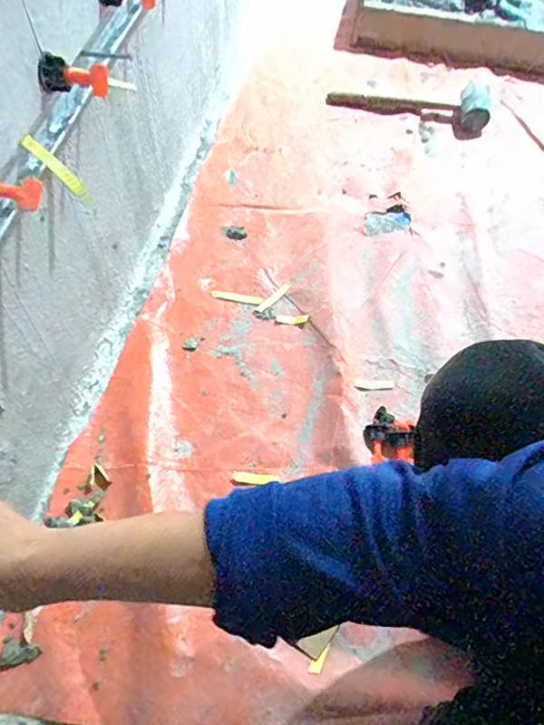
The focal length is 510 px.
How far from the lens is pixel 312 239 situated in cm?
89.1

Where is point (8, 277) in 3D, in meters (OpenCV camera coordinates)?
(-0.261, -0.084, 0.502)

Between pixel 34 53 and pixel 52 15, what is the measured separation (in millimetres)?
46

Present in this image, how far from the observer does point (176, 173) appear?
0.935 meters

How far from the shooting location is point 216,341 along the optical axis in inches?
31.37

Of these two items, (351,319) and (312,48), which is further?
(312,48)

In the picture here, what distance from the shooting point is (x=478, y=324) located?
821 mm

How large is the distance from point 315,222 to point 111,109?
15.51 inches

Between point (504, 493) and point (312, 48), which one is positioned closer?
point (504, 493)

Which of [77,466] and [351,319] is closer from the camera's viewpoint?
[77,466]

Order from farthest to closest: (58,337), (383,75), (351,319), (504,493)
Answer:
(383,75), (351,319), (58,337), (504,493)

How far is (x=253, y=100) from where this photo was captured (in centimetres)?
111.1

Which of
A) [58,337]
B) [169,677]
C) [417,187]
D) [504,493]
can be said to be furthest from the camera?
[417,187]

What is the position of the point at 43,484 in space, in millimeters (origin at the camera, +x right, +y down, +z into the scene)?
(-294, 157, 650)

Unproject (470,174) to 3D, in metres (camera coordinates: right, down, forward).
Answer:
(0.396, -0.376, 1.011)

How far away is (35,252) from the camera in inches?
21.25

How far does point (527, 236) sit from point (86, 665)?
0.964 m

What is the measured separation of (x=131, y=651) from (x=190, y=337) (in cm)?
43.0

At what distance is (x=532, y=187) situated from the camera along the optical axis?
1.002 metres

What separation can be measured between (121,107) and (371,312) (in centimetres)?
47.0

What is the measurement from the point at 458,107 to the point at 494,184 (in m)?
0.207

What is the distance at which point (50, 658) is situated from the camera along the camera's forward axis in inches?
22.32

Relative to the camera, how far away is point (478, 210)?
3.171 feet
